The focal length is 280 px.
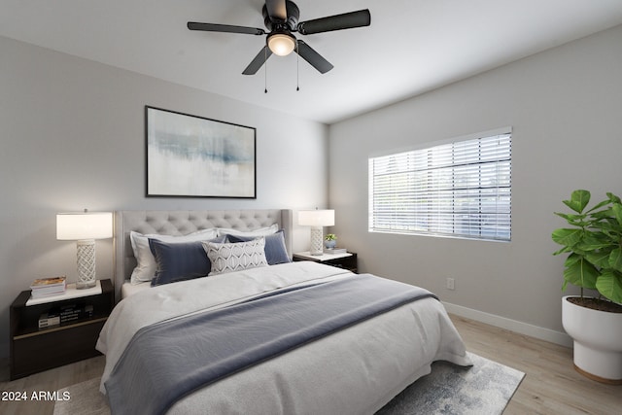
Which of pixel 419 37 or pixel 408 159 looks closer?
pixel 419 37

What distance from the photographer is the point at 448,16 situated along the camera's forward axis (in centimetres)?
209

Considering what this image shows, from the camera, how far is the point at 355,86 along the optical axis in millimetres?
3256

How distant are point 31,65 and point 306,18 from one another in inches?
94.8

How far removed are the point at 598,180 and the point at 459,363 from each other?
1910 mm

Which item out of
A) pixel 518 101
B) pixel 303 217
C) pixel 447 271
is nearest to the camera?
pixel 518 101

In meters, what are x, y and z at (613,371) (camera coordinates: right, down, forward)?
(2.12, 1.15, 1.97)

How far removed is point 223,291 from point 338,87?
2551mm

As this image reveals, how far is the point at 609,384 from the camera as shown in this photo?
198cm

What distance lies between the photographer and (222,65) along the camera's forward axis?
277 centimetres

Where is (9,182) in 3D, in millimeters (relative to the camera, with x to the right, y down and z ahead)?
(-2522, -211, 2352)

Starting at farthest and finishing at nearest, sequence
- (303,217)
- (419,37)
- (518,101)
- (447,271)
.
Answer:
(303,217), (447,271), (518,101), (419,37)

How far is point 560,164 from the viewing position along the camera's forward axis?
2525 millimetres

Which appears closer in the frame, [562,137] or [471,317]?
[562,137]

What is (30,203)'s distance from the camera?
95.6 inches

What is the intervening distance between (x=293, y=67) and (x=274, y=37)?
3.15 feet

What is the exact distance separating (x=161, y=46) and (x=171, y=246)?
1.75 m

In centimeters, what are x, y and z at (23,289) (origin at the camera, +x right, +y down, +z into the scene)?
(-246, 70, 241)

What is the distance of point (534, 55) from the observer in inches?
104

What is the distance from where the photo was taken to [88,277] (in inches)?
97.4

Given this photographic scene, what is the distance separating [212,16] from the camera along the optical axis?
210 cm

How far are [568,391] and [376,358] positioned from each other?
1503 mm
